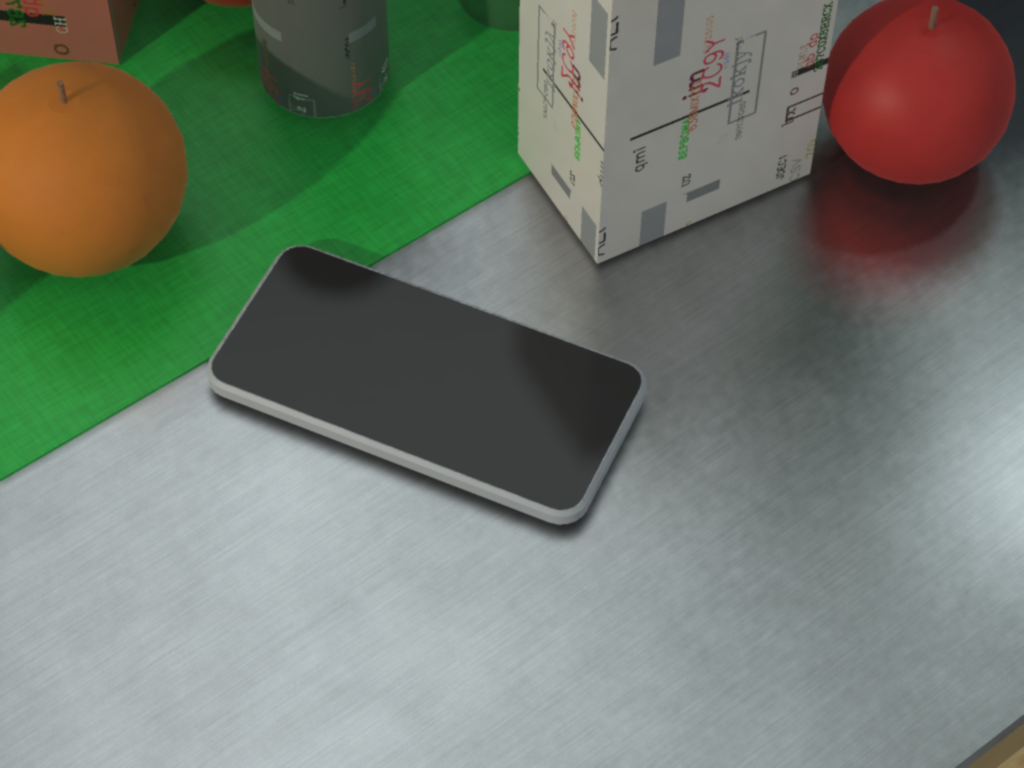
What depth would a depth sensor at the camera report for the phone at (429, 383)? Use centimetres. Format: JSON
Answer:
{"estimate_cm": 89.0}
What depth would a depth sensor at the camera report for the spot at (547, 473)? Use centimetres. Format: JSON
Answer:
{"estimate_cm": 86.8}
What depth would a depth sensor at the camera report for the spot at (518, 467)? Use centimetres. Format: JSON
Answer:
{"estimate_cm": 86.9}
What depth would a depth sensor at the camera report for the spot at (281, 487)? Use centimetres. Format: JSON
Answer:
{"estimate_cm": 87.5}
What depth would a depth sensor at the camera report for the spot at (700, 158)? Use centimetres. Format: JSON
Answer:
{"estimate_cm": 91.4}
